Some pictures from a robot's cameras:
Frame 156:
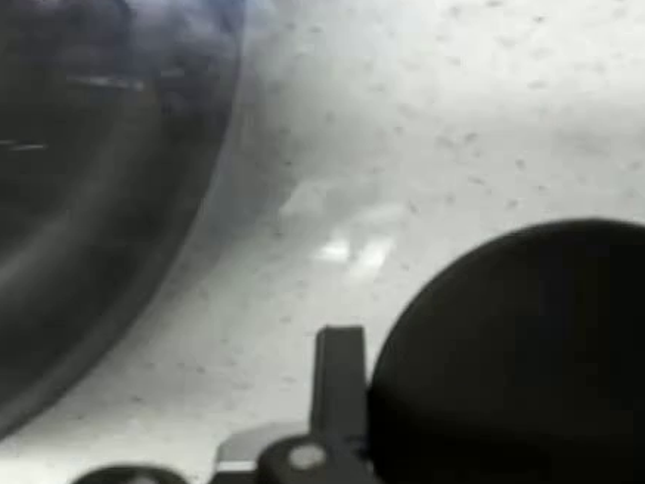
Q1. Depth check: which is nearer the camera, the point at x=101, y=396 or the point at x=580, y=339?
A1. point at x=580, y=339

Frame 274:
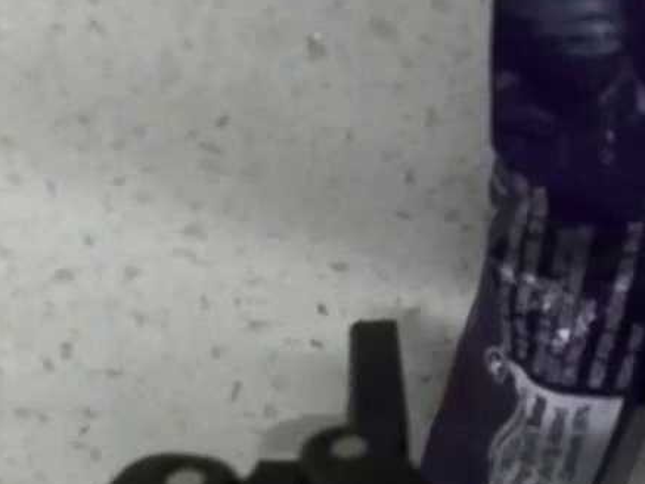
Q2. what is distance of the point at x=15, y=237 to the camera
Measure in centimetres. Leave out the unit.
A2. 18

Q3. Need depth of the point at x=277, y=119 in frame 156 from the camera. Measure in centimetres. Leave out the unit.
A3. 31

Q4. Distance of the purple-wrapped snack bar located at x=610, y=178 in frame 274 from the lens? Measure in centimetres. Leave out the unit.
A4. 15

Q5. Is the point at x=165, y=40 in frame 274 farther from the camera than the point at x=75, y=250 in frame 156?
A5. No.

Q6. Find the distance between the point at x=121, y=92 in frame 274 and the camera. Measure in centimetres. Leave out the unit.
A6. 17

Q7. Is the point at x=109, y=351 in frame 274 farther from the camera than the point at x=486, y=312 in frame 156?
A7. Yes.

